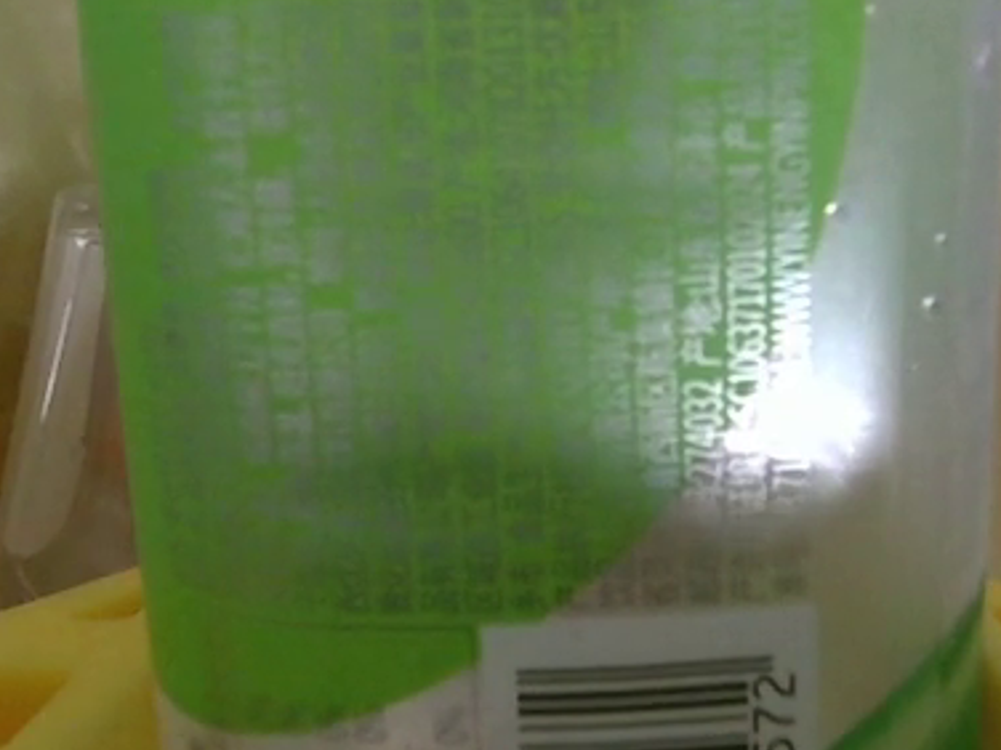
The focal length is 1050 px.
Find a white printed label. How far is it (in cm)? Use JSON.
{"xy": [645, 735], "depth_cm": 5.4}
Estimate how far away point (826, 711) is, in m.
0.055
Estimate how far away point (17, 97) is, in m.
0.247
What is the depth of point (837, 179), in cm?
5.3
